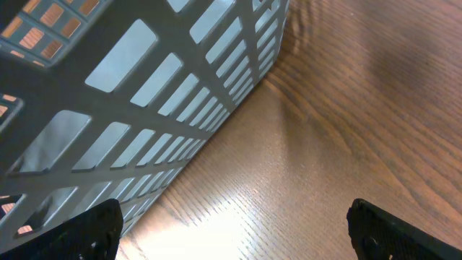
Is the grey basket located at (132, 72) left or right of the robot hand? left
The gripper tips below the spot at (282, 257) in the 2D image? no
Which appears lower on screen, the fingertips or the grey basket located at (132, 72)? the fingertips
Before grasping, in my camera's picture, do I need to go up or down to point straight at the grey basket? up
